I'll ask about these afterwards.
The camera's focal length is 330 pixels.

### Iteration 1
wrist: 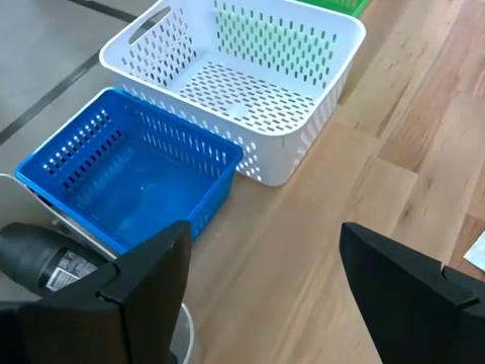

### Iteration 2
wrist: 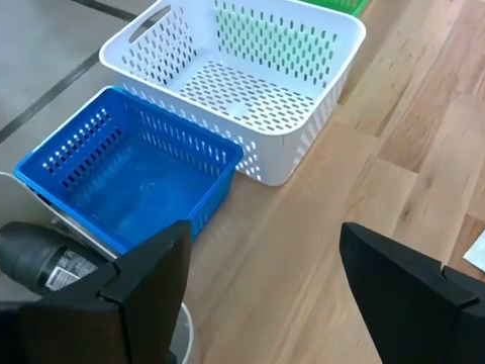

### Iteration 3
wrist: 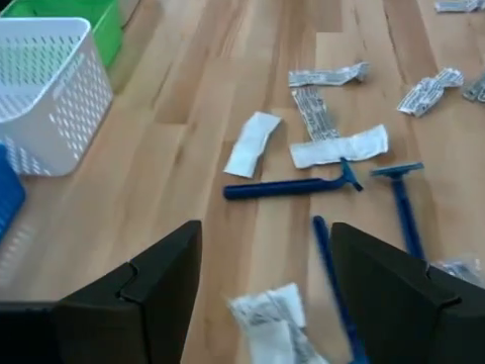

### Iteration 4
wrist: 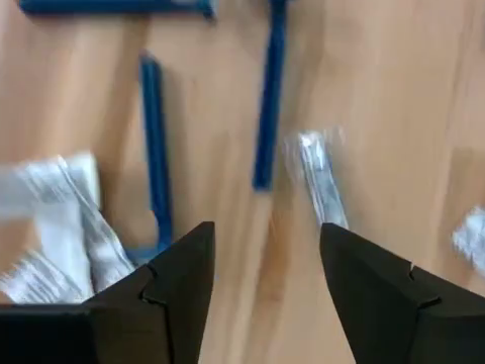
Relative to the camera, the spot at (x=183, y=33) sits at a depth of 19 cm.
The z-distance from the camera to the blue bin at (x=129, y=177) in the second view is 31 cm.
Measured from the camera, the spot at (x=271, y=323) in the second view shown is 24 cm away.
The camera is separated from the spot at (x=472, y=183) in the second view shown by 28 cm.
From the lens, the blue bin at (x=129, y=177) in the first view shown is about 31 cm away.
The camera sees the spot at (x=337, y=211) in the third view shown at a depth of 27 cm.
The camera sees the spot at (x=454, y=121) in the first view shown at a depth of 32 cm.
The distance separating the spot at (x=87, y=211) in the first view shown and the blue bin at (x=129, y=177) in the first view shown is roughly 5 cm.
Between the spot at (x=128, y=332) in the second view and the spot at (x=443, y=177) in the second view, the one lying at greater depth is the spot at (x=443, y=177) in the second view.
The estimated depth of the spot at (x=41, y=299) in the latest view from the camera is 17 cm.
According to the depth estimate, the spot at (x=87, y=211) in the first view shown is 29 cm from the camera.
